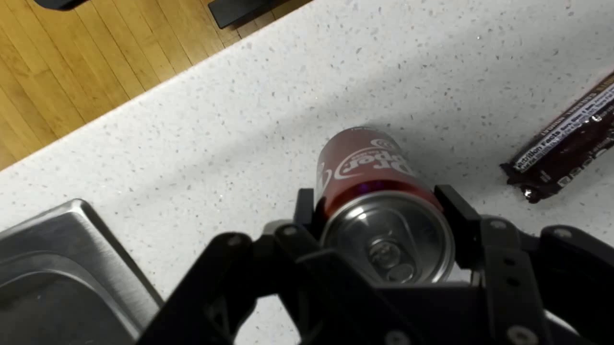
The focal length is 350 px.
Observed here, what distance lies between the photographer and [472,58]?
9.03 inches

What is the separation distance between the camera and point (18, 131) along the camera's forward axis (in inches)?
45.68

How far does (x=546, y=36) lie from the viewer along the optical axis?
0.22m

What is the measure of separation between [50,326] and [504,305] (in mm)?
380

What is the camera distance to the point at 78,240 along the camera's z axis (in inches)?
10.91

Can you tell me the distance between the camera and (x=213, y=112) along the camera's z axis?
24.6cm

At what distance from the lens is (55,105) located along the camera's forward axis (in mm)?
1133

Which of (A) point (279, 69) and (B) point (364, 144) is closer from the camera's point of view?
(B) point (364, 144)

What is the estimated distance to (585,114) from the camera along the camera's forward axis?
0.22 metres

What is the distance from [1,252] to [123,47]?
96.0 centimetres

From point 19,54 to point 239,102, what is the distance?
1243 mm

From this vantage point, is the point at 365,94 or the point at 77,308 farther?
the point at 77,308

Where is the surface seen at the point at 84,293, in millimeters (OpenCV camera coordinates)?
(-192, 106, 298)

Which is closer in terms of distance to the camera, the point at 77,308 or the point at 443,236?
the point at 443,236

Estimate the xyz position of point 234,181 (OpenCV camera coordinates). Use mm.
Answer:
(-56, 10, 260)

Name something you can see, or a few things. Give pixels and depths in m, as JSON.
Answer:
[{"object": "wooden floor", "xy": [72, 71], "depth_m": 1.100}, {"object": "silver lid", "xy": [355, 239], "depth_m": 0.140}]

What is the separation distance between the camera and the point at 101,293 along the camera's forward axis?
0.961 feet

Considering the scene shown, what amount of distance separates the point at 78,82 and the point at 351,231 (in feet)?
4.13
